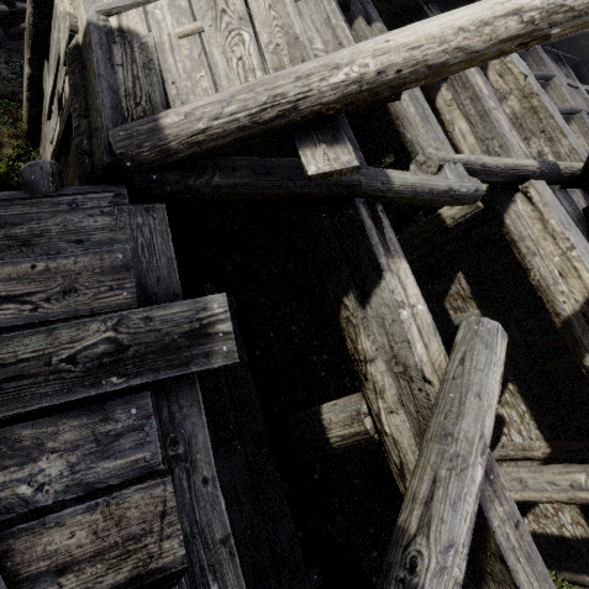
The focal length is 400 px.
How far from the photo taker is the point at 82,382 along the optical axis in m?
2.30

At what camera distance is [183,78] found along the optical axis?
10.9 ft

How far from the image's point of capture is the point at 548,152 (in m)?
8.57

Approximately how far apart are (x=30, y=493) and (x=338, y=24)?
14.2 ft

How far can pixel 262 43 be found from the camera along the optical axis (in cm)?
337

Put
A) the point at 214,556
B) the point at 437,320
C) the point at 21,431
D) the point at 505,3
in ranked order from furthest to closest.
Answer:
the point at 437,320 → the point at 505,3 → the point at 214,556 → the point at 21,431

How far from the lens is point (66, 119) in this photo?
454cm

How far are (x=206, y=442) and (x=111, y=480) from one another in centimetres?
59

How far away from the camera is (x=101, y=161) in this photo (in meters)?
3.04

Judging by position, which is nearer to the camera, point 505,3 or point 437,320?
point 505,3

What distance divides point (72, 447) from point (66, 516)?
1.10 ft

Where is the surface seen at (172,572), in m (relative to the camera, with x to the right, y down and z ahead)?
(-0.68, 1.49, 2.25)

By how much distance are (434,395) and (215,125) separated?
299 centimetres

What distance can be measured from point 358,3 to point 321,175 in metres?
5.22

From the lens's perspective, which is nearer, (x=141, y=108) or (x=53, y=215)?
(x=53, y=215)

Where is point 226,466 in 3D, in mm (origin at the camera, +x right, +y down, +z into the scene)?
(-946, 2277, 5523)

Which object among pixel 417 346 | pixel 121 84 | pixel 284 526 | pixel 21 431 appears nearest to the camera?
pixel 21 431

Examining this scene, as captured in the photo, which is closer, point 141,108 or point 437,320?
point 141,108

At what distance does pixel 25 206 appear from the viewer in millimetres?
2592

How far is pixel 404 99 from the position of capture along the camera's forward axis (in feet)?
19.1

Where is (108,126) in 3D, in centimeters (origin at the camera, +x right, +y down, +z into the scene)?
(-156, -140, 303)

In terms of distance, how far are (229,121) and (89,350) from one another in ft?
6.26

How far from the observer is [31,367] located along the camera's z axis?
223 centimetres
